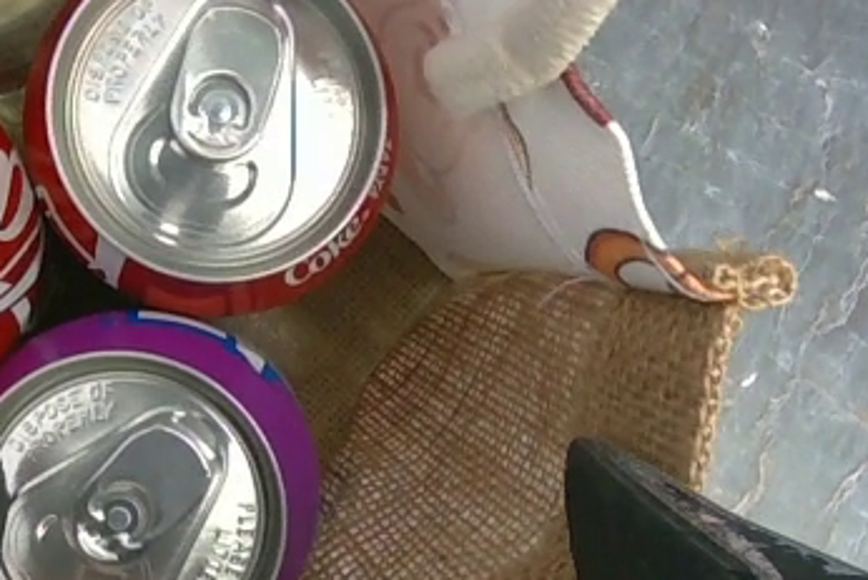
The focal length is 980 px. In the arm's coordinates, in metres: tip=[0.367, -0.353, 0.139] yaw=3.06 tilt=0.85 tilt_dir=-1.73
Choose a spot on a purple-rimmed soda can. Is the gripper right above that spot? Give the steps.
Purple-rimmed soda can: pixel (131, 495)
Going straight down, the gripper lands at: (273, 447)
Error right in the picture ≈ -0.022 m
Error up in the picture ≈ -0.008 m
Picture right, in the arm's axes = (cos(yaw), sin(yaw)) = (cos(3.06), sin(3.06)) = (-0.997, 0.082)
Picture up, in the arm's axes = (-sin(yaw), cos(yaw)) = (-0.082, -0.997)
Move = error right * picture right + error up * picture up = -0.022 * (-0.997, 0.082) + (-0.008) * (-0.082, -0.997) = (0.023, 0.006) m
Goal = tip + move = (0.367, -0.353) + (0.023, 0.006) = (0.390, -0.347) m
Distance to move = sqrt(0.023^2 + 0.006^2) = 0.024 m
Lined up (within 0.02 m)? 0.024 >= 0.02, so no
